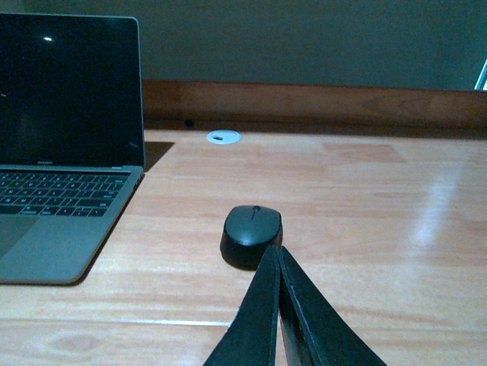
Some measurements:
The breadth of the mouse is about 5.8 cm.
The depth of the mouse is 29.8 cm.
